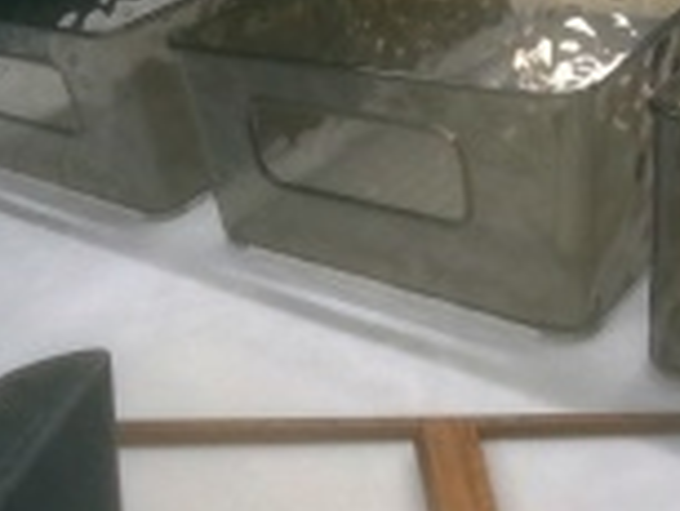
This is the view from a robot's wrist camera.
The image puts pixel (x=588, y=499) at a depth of 22.7 cm.
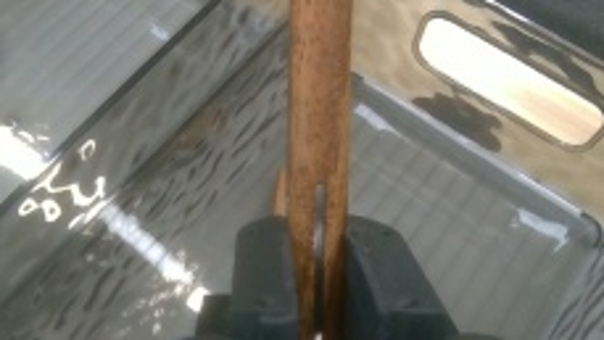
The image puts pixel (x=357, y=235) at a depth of 9.0 cm.
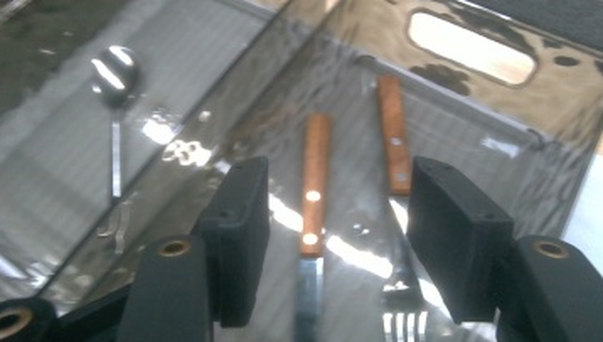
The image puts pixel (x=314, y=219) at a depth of 22.6 cm.
